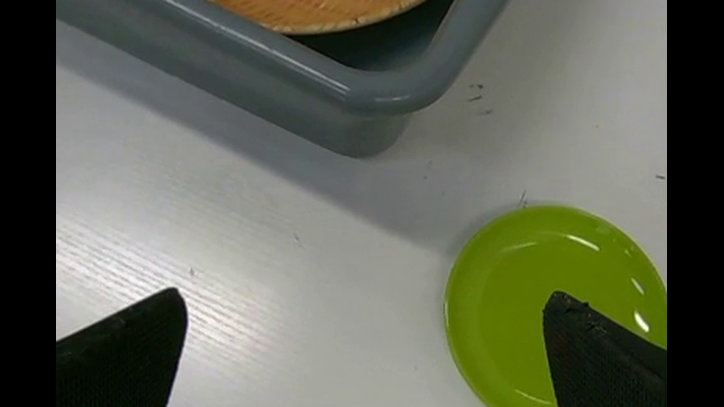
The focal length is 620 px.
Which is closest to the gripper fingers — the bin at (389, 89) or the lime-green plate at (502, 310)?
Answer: the bin
